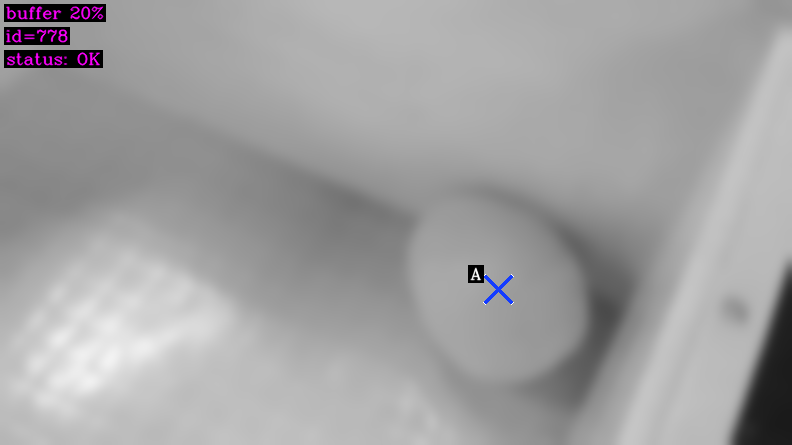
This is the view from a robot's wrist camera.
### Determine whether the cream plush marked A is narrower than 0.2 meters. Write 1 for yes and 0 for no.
1

